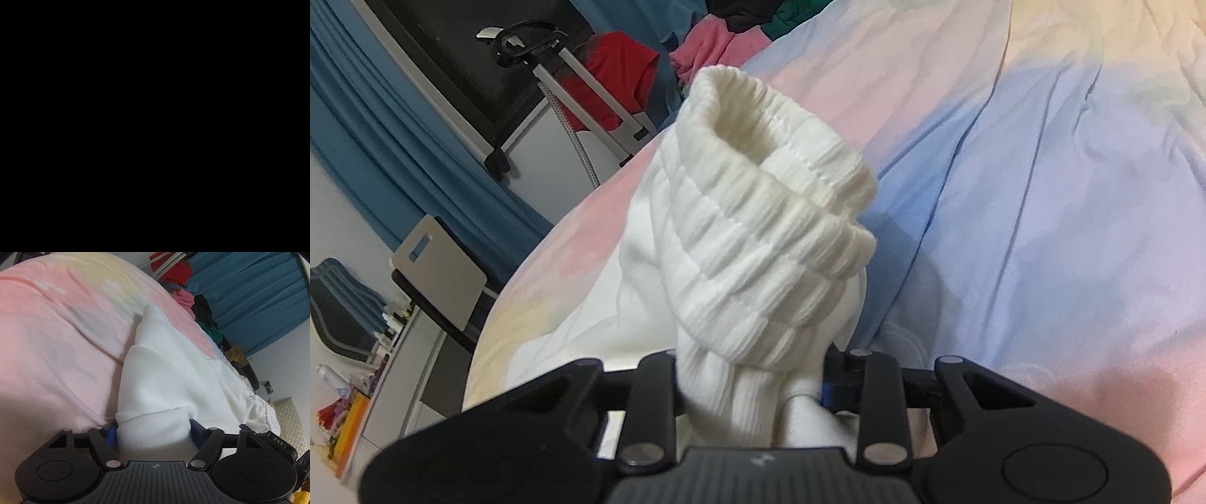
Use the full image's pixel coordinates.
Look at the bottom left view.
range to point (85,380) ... 0.13 meters
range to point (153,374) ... 0.14 meters
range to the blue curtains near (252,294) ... 1.22 meters
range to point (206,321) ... 1.28 meters
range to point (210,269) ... 1.08 meters
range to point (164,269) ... 0.92 meters
